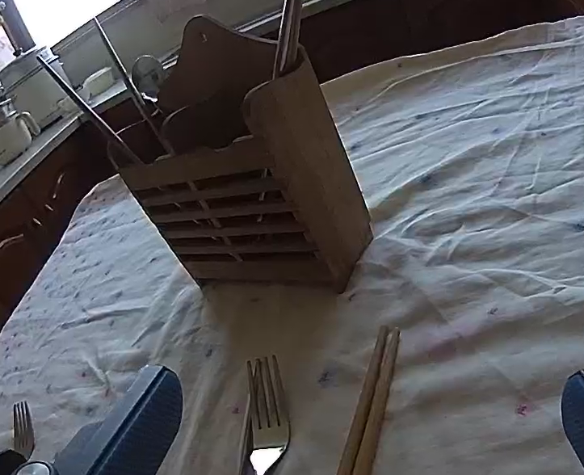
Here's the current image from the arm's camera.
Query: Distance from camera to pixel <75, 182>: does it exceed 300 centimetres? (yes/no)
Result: No.
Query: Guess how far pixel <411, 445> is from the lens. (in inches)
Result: 8.1 inches.
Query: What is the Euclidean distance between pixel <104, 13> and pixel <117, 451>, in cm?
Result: 234.5 centimetres.
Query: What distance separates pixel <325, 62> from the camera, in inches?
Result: 50.4 inches.
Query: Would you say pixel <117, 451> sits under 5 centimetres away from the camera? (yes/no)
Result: No.
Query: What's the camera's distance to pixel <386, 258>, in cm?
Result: 32.0 centimetres.
